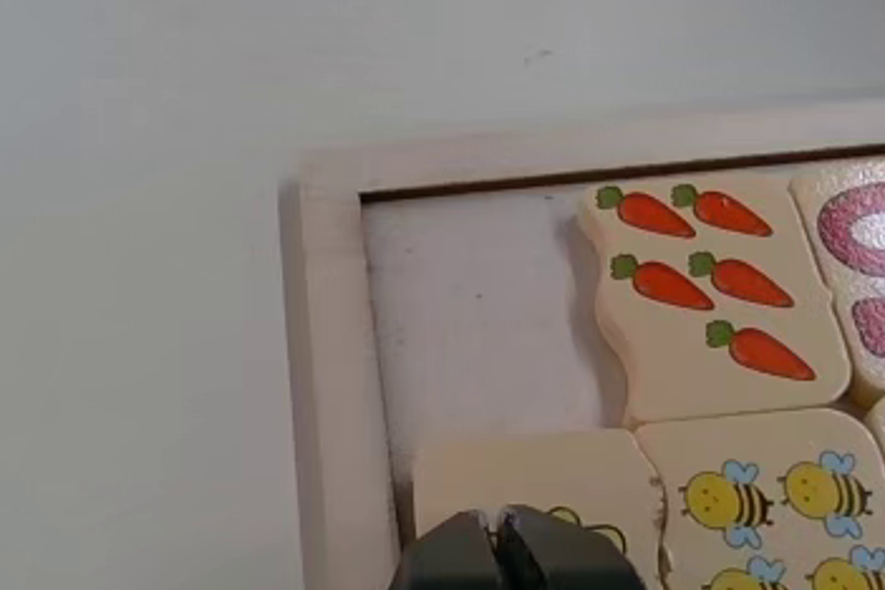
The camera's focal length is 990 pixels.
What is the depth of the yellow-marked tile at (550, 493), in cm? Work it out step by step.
Physical size ≈ 2.8 cm
Opposite edges: (422, 451), (659, 530)
Size in the image = √((659 − 422)² + (530 − 451)²) = 250 px
Depth = focal length × physical size / size in the image = 990 × 2.8 / 250 = 11.1 cm
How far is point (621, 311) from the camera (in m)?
0.12
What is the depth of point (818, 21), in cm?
15.3
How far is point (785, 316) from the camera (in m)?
0.12
